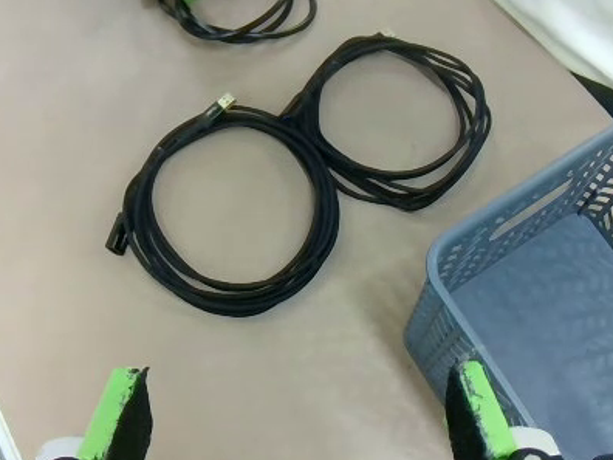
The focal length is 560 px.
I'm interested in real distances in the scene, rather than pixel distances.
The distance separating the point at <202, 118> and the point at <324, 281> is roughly seventeen centimetres.
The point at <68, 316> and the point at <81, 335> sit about two centimetres from each other.
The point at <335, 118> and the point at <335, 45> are nine centimetres apart.
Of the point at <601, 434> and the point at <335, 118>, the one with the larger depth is the point at <335, 118>.
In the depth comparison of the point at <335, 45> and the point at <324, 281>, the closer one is the point at <324, 281>.
